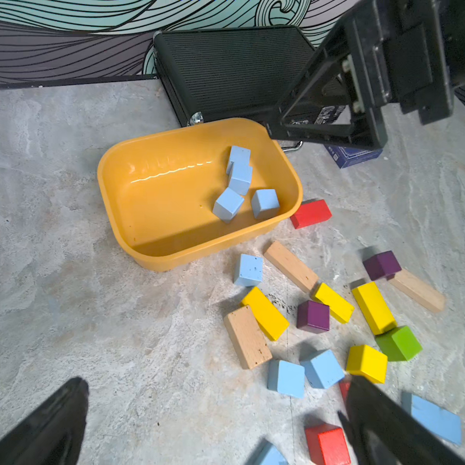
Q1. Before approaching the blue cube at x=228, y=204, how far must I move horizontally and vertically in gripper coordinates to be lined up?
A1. right: 1.5 cm / down: 3.7 cm

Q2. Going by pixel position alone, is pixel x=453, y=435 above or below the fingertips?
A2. below

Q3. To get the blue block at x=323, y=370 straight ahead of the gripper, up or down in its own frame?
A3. down

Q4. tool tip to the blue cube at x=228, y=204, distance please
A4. about 27.6 cm

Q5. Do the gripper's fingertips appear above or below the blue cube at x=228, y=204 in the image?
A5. below

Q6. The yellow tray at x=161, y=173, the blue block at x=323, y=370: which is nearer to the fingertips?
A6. the blue block

